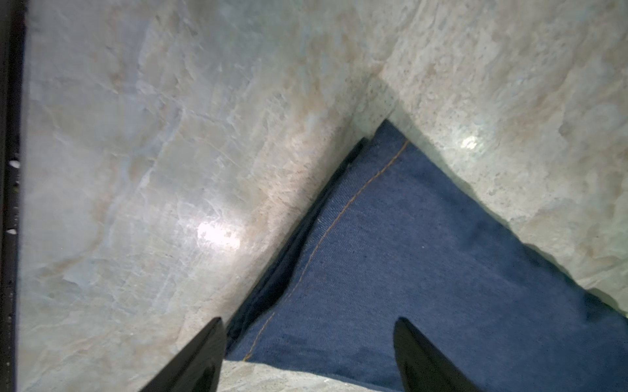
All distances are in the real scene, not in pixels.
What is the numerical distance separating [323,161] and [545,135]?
14.0cm

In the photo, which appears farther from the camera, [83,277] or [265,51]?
[83,277]

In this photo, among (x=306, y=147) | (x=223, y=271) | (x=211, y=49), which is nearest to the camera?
(x=211, y=49)

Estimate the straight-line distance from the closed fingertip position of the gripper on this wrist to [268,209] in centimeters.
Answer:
5.9

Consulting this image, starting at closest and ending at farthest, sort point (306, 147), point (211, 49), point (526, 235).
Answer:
1. point (211, 49)
2. point (306, 147)
3. point (526, 235)

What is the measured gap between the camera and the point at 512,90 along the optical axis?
0.390ft

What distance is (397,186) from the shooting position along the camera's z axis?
11.8 centimetres

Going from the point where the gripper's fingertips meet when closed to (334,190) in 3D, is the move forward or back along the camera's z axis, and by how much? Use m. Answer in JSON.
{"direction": "forward", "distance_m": 0.022}

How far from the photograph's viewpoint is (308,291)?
14.3 cm

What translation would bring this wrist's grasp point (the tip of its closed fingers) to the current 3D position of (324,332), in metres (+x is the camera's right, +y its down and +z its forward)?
(0.012, 0.039, 0.068)

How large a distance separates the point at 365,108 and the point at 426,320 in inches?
6.61

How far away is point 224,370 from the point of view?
0.175 metres

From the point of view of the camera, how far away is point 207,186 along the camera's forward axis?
0.370ft

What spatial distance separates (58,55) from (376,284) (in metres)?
0.189

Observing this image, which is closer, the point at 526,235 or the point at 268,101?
the point at 268,101

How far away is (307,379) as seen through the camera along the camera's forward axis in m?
0.200

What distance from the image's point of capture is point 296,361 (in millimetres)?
171

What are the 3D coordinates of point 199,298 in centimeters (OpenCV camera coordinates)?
(-7.1, 5.8, 14.1)

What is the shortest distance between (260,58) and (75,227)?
0.391ft

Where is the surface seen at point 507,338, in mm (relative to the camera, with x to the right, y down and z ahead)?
(194, 125, 215)

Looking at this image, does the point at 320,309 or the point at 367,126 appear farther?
the point at 320,309

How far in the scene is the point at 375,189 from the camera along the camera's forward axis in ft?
0.388

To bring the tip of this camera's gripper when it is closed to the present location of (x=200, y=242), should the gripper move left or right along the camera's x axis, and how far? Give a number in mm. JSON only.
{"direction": "left", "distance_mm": 61}

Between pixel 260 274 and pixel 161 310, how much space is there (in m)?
0.066

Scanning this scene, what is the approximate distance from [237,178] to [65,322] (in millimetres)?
137

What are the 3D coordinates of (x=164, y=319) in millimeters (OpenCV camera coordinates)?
(-95, 72, 144)

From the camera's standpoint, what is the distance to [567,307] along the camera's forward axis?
0.684 feet
